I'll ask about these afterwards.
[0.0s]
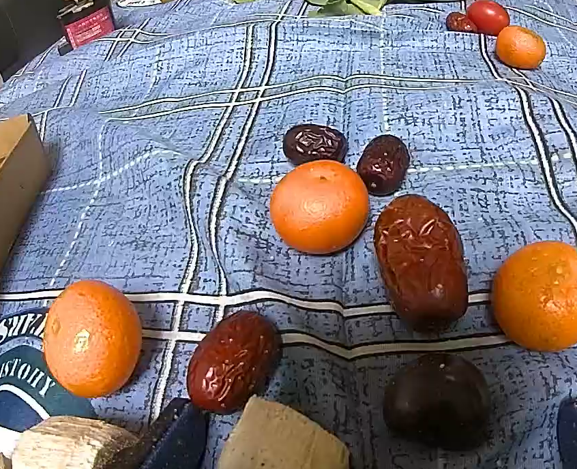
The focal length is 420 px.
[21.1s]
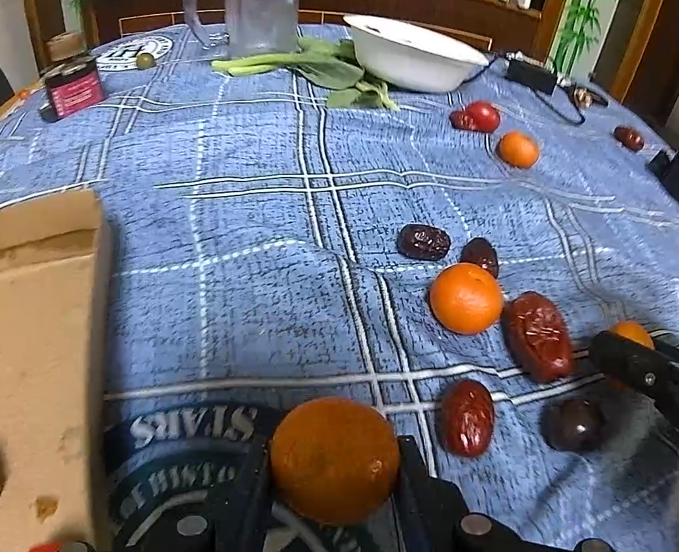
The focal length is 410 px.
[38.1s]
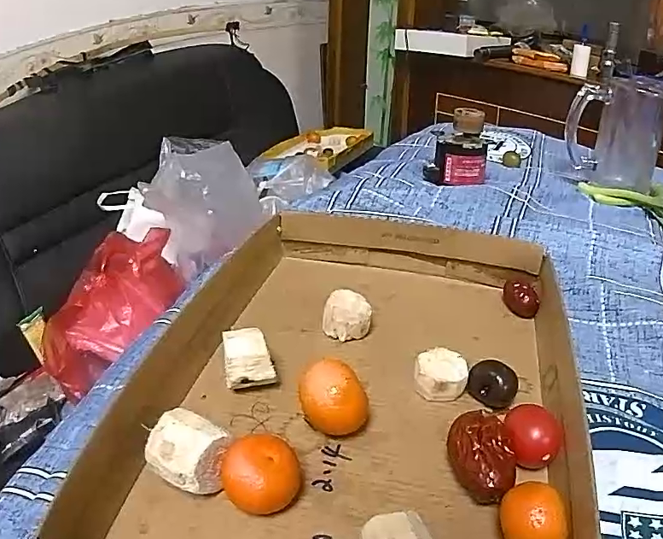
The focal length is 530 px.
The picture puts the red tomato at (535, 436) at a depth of 21.6cm.
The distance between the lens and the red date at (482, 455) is 20.5cm.
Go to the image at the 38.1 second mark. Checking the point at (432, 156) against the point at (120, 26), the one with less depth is the point at (432, 156).
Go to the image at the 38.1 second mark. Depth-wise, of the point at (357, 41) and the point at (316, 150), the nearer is the point at (316, 150).
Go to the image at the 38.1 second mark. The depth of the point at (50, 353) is 65.3cm.
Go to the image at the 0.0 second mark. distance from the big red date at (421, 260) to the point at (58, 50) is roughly 45.8cm
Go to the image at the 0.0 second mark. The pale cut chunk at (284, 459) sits 7.9cm from the camera.
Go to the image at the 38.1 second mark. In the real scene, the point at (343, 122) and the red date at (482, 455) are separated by 156.3cm, point to point.
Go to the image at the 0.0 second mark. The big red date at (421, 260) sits 11.3cm from the camera.
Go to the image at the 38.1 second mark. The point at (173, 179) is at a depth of 80.0cm.
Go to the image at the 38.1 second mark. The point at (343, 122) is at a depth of 166.5cm.
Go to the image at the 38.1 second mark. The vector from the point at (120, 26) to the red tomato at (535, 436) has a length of 140.0cm.
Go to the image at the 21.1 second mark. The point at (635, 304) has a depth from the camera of 21.0cm.
